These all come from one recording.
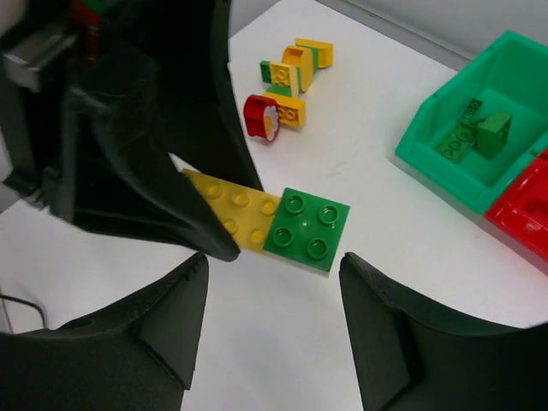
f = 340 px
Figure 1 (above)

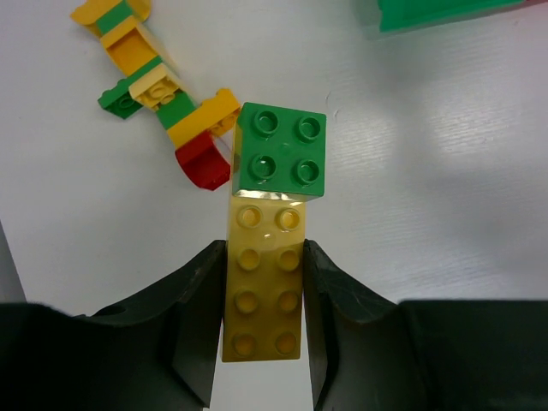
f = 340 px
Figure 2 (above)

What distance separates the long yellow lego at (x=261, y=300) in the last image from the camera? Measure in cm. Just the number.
13.1

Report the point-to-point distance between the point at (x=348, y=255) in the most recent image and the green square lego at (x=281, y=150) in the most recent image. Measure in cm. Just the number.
23.6

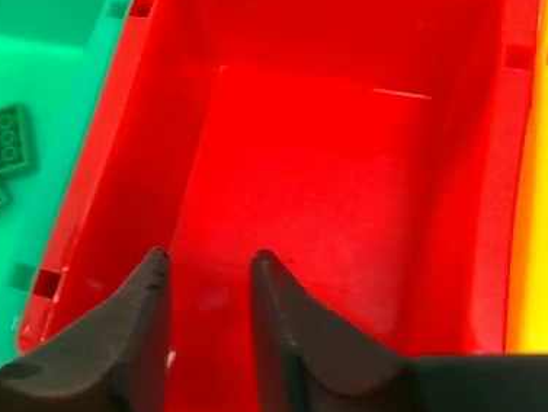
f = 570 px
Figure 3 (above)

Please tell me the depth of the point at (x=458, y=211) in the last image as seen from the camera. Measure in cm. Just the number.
17.5

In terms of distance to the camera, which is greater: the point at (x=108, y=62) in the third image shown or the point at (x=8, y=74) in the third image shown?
point at (x=8, y=74) in the third image shown

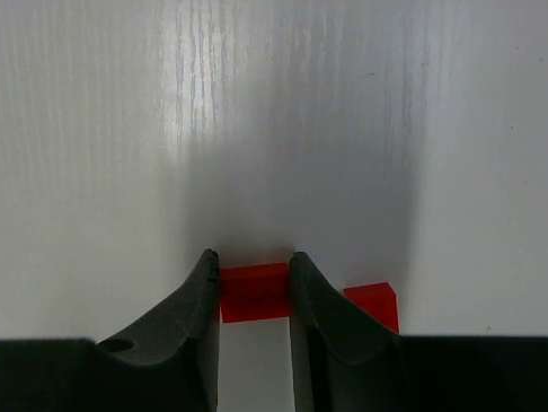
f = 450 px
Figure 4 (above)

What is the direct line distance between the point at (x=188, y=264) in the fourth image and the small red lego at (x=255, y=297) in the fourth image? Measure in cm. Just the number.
2.6

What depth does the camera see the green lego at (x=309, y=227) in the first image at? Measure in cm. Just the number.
15.3

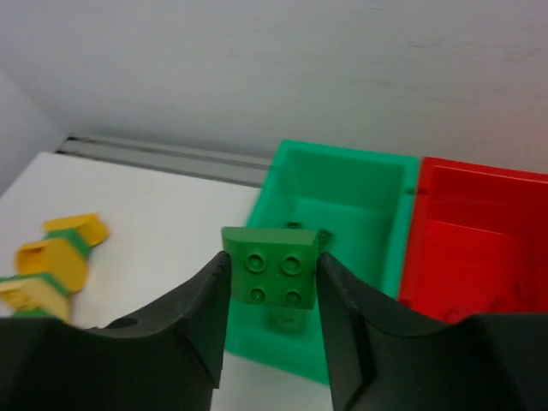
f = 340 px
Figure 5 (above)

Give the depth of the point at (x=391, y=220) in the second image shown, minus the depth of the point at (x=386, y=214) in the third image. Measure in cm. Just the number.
10.1

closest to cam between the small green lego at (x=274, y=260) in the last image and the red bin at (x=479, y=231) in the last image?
small green lego

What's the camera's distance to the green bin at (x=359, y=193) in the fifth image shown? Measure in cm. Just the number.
31.9

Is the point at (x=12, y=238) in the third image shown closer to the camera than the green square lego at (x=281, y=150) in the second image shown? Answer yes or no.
no

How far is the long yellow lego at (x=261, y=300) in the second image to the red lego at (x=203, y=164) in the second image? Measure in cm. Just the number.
15.5

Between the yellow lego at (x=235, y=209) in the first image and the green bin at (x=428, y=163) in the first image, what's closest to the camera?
yellow lego

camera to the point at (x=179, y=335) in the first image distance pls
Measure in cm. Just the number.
10.4

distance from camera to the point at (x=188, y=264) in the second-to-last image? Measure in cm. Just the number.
15.2

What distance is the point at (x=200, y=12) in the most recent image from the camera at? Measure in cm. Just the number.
31.6

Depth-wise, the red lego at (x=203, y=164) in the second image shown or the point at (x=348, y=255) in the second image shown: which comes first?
red lego at (x=203, y=164) in the second image shown

